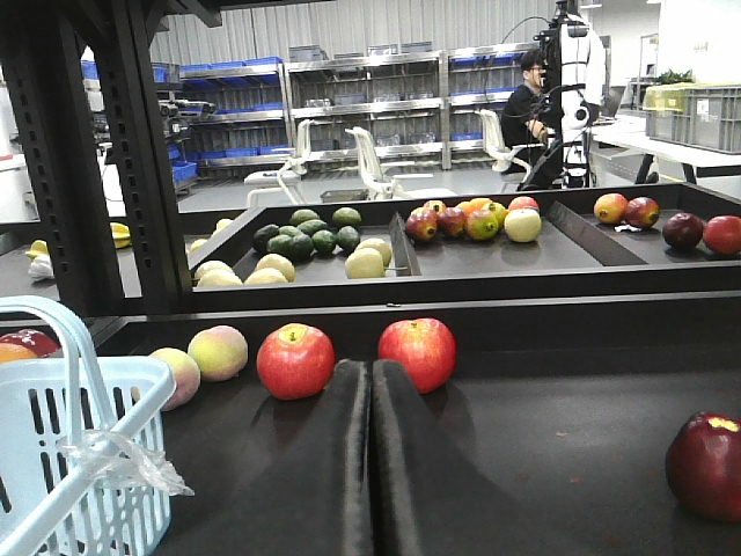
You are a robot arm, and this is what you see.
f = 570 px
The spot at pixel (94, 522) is 10.1 cm above the shelf.
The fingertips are 30.7 cm off the shelf.
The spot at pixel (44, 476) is 3.9 cm above the shelf.
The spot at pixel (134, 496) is 7.8 cm above the shelf.
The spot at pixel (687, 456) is 6.1 cm above the shelf.
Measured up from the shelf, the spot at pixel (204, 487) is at 0.0 cm.
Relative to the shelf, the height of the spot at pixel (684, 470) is 5.0 cm.
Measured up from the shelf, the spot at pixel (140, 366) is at 14.9 cm.
